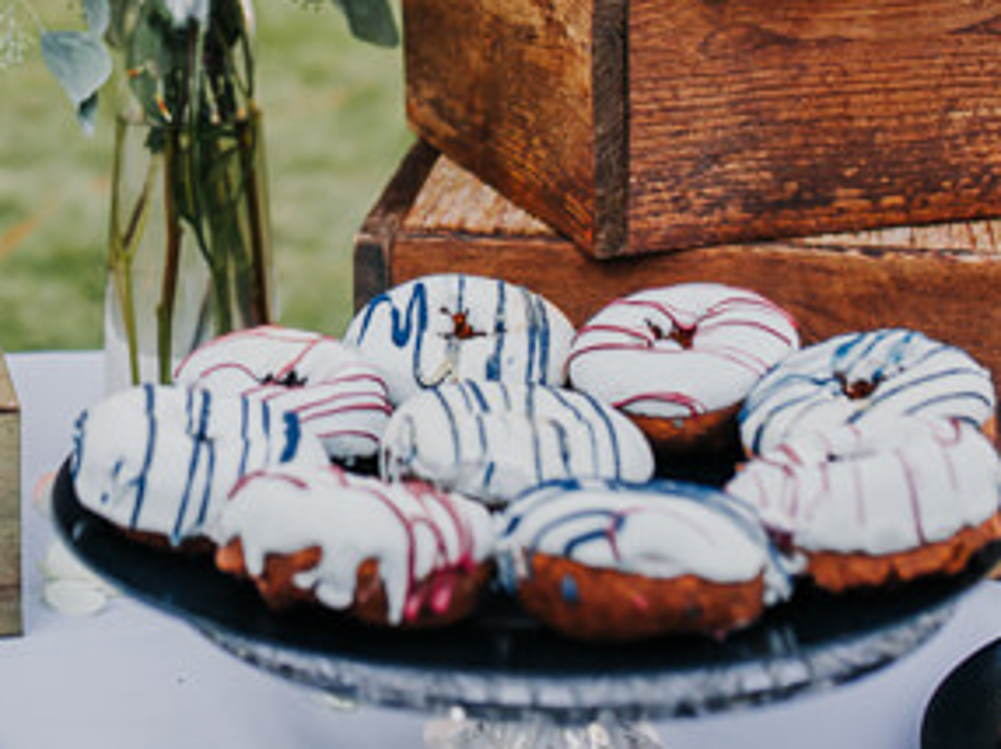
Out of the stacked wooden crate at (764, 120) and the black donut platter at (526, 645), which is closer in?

The black donut platter.

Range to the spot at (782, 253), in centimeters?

Around 136.5 centimeters.

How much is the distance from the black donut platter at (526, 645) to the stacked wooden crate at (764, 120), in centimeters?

The distance is about 37.5 centimeters.

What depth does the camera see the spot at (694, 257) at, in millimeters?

The depth is 1370 millimeters.

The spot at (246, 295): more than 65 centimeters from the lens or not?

yes

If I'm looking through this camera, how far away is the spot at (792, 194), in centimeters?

About 138.0 centimeters.

